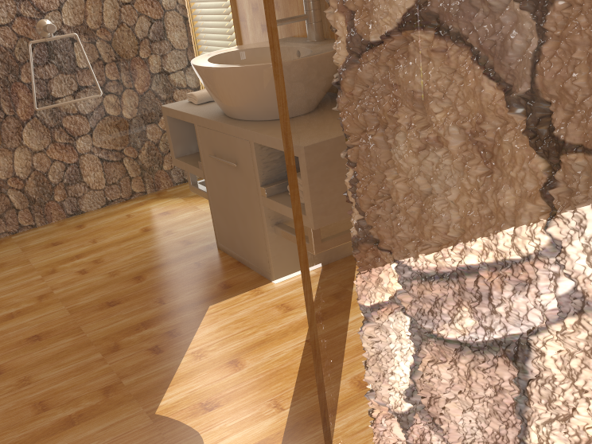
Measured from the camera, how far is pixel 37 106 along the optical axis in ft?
11.0

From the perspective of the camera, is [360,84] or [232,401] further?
[232,401]

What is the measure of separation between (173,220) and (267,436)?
176cm

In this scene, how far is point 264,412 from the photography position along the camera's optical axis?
184 cm

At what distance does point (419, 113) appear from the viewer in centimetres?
45

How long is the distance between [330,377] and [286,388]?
1300mm

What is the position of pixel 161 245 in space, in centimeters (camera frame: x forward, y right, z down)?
(306, -59, 10)

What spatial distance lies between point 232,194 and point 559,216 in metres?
2.30

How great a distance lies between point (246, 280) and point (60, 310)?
2.30 ft

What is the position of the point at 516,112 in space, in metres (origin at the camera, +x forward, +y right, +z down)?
(0.38, 0.12, -0.06)

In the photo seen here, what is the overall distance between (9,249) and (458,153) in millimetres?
3188

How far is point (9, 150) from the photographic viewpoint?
3.33 meters

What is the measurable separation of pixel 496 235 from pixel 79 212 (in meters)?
3.39

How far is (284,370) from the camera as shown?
2019mm

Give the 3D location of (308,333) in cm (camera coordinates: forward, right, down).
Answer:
(220, 4, 35)

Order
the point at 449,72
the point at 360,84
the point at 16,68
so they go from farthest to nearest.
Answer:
the point at 16,68
the point at 360,84
the point at 449,72

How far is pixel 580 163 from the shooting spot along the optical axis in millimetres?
359

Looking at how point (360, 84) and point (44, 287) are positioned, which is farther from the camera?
point (44, 287)

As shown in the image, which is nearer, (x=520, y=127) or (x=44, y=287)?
(x=520, y=127)

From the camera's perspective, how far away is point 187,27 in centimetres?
366

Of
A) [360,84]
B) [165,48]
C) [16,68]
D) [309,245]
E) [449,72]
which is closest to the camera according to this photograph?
[449,72]

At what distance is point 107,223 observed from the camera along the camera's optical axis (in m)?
3.43

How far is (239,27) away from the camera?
3.27 meters
